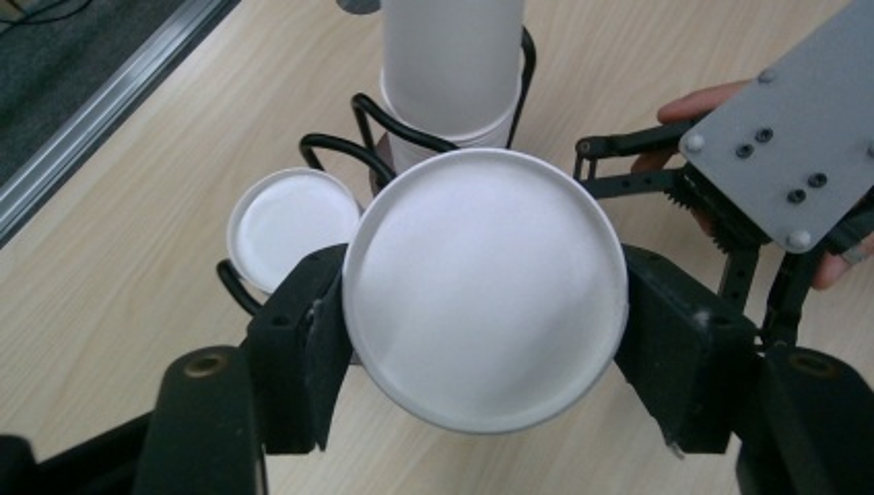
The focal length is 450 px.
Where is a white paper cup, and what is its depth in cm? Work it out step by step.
Location: (295, 215)
Endpoints: (232, 258), (344, 184)
Apparent size = √((344 - 232)² + (258 - 184)²) = 134 px
Physical size ≈ 5.3 cm
Depth = focal length · physical size / apparent size = 450 · 5.3 / 134 = 17.8 cm
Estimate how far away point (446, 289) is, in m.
0.090
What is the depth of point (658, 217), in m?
0.332
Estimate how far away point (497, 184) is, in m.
0.091
